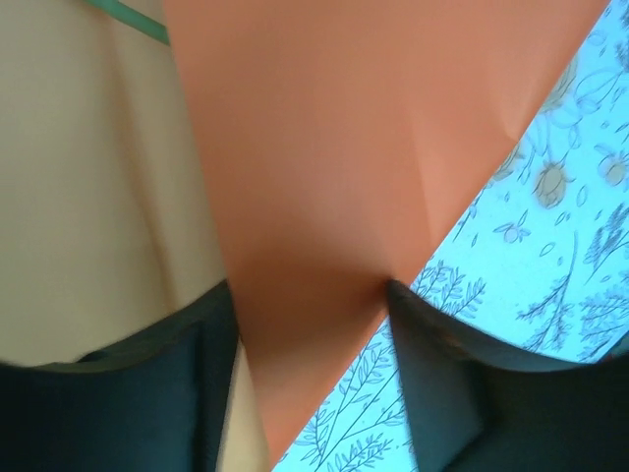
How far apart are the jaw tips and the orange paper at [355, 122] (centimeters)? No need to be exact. 6
